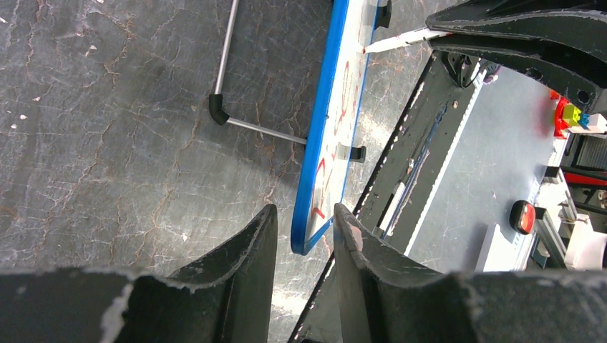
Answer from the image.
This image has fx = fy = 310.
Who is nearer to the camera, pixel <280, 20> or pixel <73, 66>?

pixel <73, 66>

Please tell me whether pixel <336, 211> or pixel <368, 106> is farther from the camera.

pixel <368, 106>

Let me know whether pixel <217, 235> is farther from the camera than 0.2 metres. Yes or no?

yes

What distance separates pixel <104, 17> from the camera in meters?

~0.207 metres

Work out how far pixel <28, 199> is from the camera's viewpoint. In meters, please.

~0.194 metres

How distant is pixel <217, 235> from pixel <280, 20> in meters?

~0.204 metres

